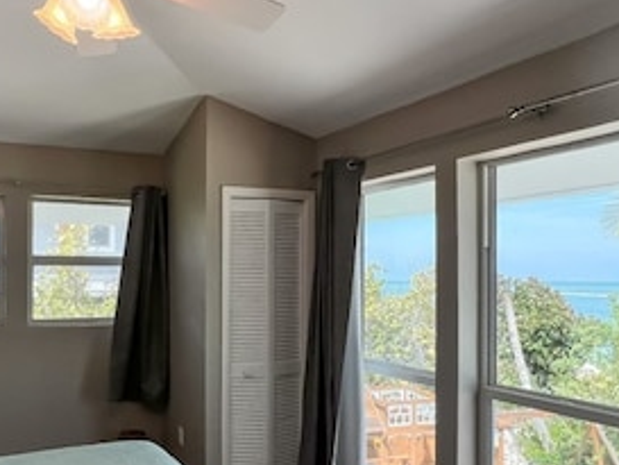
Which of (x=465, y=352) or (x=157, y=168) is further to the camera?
(x=157, y=168)

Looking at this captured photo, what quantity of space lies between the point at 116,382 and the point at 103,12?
302 cm

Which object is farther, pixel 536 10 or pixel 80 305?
pixel 80 305

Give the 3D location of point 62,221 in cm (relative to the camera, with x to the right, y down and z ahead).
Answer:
(-180, -8, 399)

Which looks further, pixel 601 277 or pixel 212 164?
pixel 212 164

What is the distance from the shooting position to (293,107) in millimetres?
3491

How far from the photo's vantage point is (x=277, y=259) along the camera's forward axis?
12.2 ft

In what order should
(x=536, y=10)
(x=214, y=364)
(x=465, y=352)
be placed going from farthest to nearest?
(x=214, y=364)
(x=465, y=352)
(x=536, y=10)

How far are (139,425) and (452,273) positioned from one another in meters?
2.54

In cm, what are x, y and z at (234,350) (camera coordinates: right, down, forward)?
(-49, 73, 351)

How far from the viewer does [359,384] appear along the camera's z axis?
349cm

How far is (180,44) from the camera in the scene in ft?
9.97

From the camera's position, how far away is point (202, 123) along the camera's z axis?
358 cm

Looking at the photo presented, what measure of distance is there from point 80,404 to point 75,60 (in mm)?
2312

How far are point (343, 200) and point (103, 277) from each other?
1.89 m

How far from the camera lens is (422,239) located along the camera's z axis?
3275 mm

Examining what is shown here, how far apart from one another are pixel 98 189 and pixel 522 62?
2823 millimetres

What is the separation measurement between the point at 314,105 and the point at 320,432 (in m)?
1.89

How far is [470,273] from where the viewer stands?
2.92 metres

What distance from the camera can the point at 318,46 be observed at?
2.80m

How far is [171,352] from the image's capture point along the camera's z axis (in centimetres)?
401

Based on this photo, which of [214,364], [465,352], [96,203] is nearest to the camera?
[465,352]

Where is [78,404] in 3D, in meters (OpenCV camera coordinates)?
(-1.65, 1.22, 3.86)
